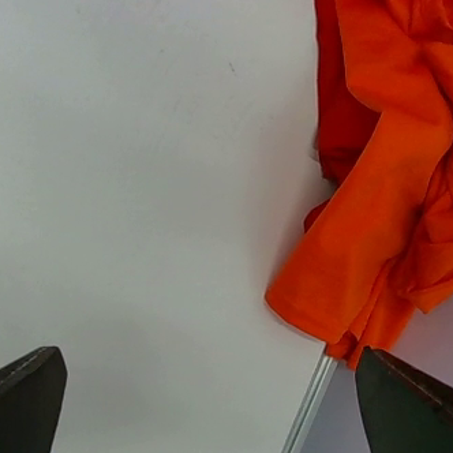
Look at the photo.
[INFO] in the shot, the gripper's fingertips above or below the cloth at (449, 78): below
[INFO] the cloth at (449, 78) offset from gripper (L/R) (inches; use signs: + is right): 7
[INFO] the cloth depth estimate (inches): 15
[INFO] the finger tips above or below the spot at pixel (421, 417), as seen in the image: above
